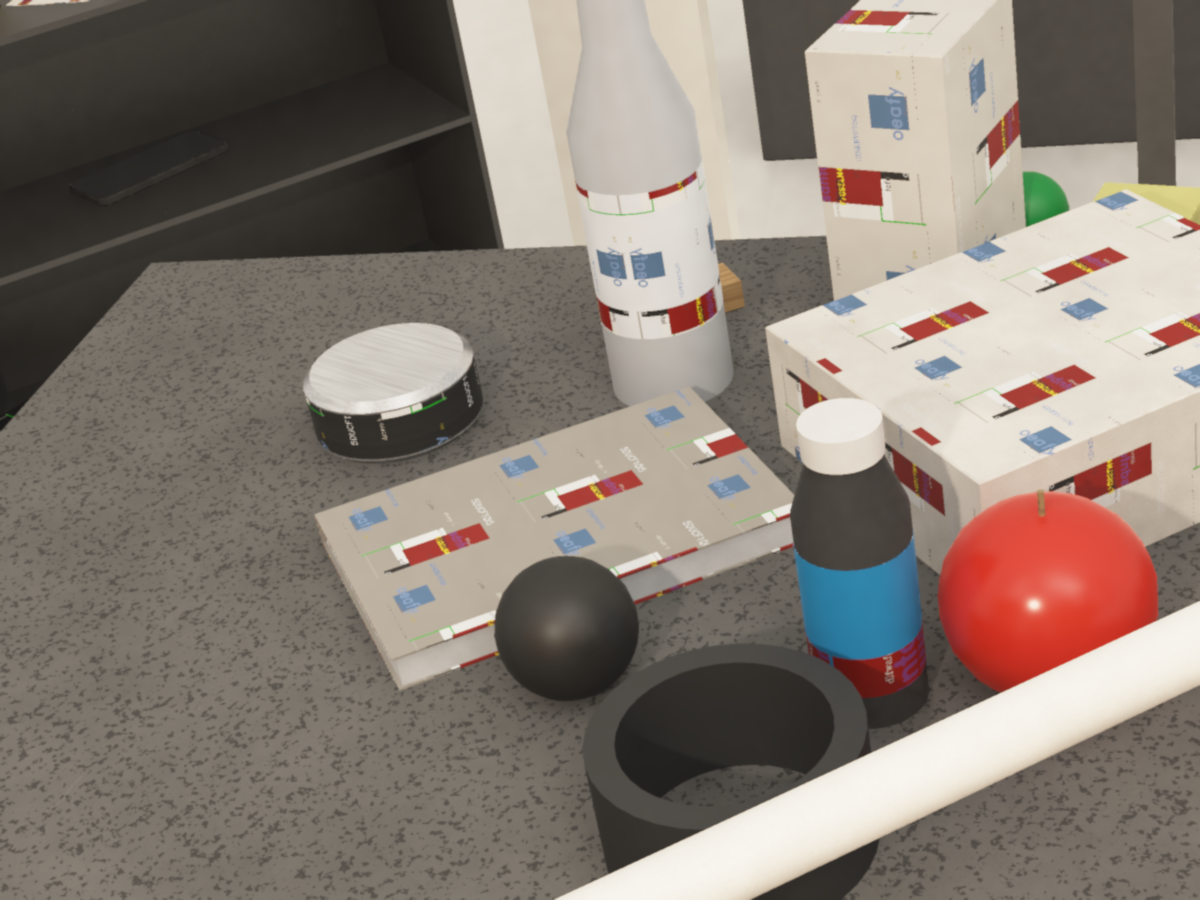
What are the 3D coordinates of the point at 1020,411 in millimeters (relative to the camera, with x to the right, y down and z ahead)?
(168, -15, 816)

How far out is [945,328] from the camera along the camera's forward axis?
883 mm

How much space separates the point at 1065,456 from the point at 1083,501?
0.048 meters

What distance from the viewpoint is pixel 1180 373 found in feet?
2.692

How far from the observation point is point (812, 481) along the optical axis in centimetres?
72.3

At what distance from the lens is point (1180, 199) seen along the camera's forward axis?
101.6 centimetres

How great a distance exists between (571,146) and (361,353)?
15.9cm

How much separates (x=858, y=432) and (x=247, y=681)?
0.971ft

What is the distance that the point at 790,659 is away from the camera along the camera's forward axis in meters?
0.730

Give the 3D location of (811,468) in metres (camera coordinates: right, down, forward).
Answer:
(0.074, 0.007, 0.719)

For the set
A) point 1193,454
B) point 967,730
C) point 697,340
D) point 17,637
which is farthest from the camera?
point 697,340

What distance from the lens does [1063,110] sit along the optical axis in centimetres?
266.4

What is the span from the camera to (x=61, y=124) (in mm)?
2016

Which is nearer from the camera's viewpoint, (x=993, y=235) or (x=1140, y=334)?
(x=1140, y=334)

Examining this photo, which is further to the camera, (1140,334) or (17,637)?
(17,637)

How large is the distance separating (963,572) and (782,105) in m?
2.082

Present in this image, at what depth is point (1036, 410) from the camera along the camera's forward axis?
814 millimetres
